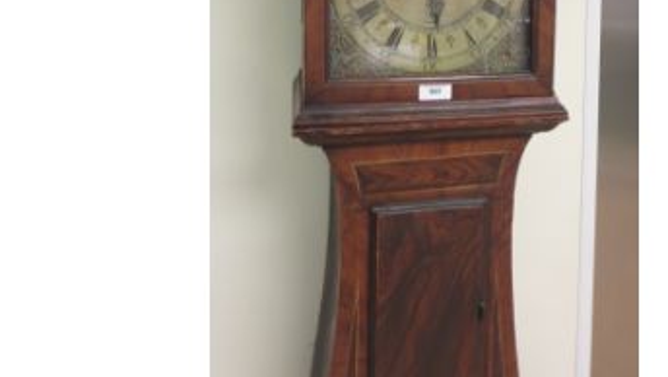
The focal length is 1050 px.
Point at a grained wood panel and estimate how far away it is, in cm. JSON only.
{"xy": [430, 173], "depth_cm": 157.8}
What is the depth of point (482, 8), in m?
1.58
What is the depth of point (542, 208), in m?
2.01
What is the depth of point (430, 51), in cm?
156.4
